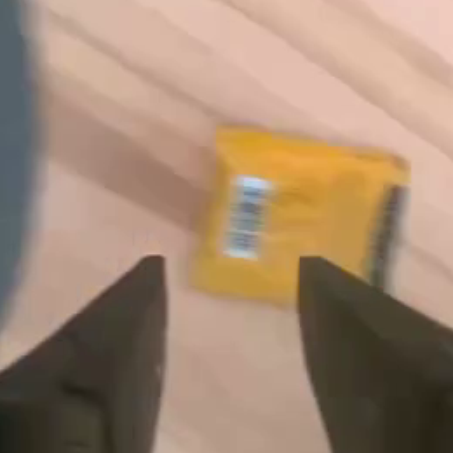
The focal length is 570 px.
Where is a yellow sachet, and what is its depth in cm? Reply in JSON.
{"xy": [300, 223], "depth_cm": 21.6}
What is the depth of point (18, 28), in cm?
21.4
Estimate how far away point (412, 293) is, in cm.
22.1
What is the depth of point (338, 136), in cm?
21.7
